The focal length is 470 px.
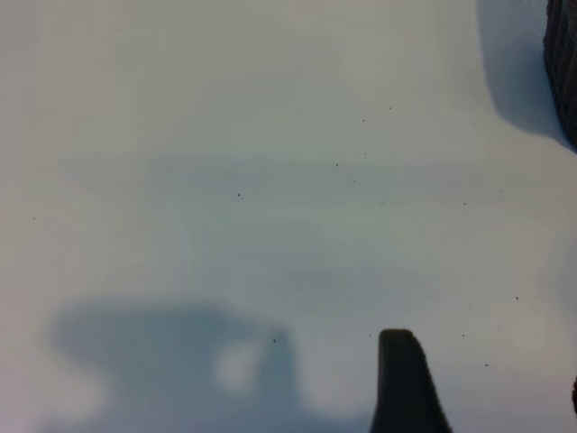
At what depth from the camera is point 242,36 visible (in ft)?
1.432

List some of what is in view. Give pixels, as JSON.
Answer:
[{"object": "basket", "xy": [563, 63]}]

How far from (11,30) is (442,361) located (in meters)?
0.452

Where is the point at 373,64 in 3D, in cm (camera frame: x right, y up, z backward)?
(7.3, 12.9, -42.9)

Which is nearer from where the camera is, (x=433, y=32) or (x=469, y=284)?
(x=469, y=284)

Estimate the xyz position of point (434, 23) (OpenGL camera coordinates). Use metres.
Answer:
(0.138, 0.179, -0.463)

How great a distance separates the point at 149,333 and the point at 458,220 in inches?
9.18

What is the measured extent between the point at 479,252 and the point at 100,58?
1.160 ft

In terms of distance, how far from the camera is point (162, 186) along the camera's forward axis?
0.353m

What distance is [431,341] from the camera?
30.6 cm

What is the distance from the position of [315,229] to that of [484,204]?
0.134 m

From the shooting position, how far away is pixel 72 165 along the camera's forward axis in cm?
35.7

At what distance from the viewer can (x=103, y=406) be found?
27.6cm

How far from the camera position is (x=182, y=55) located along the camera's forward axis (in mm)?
420

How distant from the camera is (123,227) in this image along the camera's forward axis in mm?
334

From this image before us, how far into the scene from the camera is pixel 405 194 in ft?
1.183

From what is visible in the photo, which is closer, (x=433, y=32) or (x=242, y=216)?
(x=242, y=216)
